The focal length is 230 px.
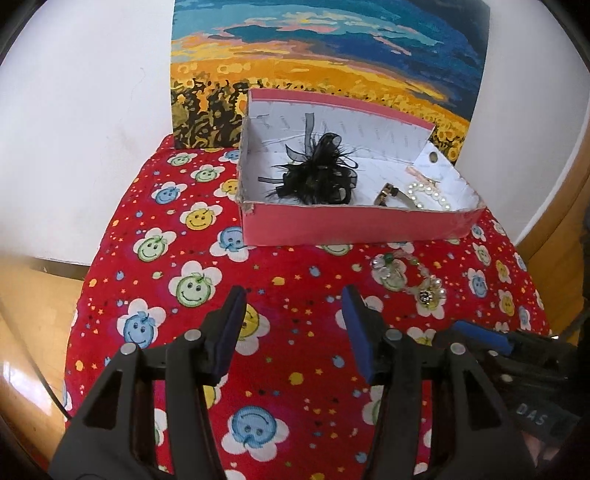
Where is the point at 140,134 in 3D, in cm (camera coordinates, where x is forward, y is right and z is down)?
(30.5, -26.5, -17.7)

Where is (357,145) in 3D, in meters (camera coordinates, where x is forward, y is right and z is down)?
(0.303, 0.097, -0.131)

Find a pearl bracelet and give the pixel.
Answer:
(428, 196)

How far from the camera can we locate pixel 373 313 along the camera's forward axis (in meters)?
0.091

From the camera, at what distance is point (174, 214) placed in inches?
7.79

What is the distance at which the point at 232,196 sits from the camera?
224mm

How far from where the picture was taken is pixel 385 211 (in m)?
0.166

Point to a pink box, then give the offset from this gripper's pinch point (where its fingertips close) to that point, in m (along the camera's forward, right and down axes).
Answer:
(354, 225), offset (0.046, 0.051, -0.042)

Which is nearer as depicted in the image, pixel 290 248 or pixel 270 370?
pixel 270 370

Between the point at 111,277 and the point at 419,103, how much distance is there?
0.440 metres

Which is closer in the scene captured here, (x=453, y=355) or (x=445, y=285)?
(x=453, y=355)

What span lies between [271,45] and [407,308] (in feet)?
1.054

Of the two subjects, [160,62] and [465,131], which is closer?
[160,62]

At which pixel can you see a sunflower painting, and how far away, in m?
(325,63), 0.228 m

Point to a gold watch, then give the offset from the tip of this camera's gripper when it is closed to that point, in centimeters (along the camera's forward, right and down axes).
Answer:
(387,192), offset (9.1, 10.2, -8.0)

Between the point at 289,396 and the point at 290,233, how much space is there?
0.118 m

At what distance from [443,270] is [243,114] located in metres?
0.288

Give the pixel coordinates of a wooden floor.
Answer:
(22,295)

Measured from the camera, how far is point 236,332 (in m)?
0.091

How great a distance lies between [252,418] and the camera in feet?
0.332

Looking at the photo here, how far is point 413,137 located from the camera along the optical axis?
28.8 cm

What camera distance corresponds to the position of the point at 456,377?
47 millimetres
